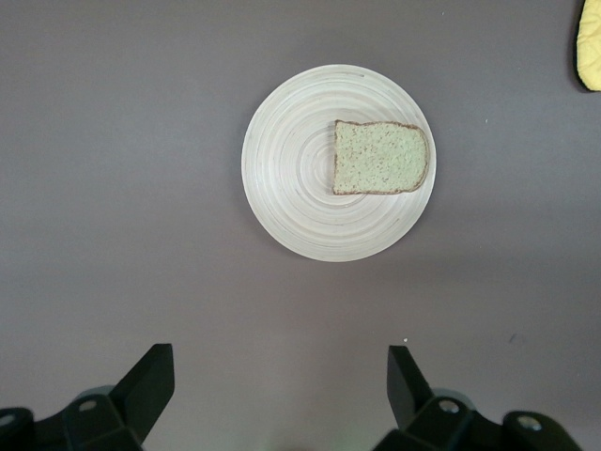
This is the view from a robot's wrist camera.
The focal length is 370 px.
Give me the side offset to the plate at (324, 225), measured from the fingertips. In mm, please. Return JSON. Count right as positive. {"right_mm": 44}
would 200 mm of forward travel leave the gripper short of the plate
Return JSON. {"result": true}
